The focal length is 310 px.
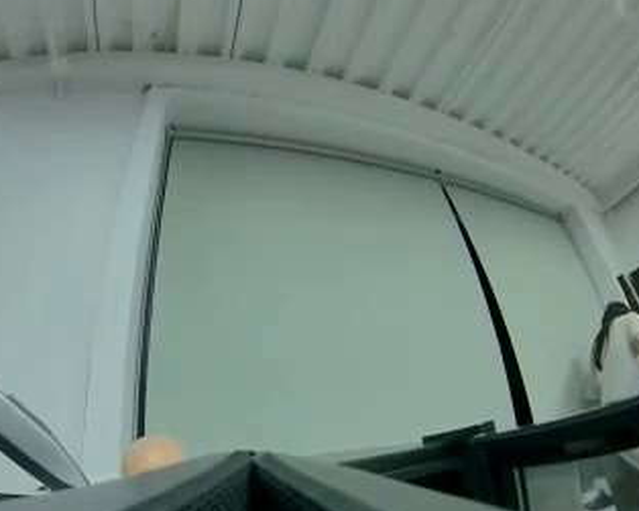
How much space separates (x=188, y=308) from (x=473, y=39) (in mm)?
2166

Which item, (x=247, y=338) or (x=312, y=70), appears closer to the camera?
(x=247, y=338)

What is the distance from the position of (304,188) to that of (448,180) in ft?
3.990

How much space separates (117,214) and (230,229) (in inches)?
18.63

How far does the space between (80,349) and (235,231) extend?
0.758 m

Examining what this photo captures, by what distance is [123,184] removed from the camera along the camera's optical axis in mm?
940

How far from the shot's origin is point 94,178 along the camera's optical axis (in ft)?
3.035

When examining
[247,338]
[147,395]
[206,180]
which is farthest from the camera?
[206,180]

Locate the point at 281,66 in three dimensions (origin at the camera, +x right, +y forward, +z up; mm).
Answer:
(-171, 1602, 1063)

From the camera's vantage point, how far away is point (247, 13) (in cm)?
133.6

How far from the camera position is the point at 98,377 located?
58.0 cm

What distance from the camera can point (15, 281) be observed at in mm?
617

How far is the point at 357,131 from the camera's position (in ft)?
5.739

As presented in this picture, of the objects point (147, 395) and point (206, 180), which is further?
point (206, 180)

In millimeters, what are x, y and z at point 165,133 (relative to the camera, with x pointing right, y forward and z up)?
(-728, 1352, 625)

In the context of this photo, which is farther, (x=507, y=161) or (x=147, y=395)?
(x=507, y=161)

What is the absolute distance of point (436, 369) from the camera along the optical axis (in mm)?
1312

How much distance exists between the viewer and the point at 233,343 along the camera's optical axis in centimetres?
96.3

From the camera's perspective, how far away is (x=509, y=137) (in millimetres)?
2345

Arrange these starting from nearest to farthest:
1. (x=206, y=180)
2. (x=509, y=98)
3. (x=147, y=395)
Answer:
(x=147, y=395) < (x=206, y=180) < (x=509, y=98)

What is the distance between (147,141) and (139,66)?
1.715ft

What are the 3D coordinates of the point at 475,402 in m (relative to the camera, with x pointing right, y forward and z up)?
(0.755, 1.322, -0.657)

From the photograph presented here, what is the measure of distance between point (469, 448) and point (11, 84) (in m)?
2.176
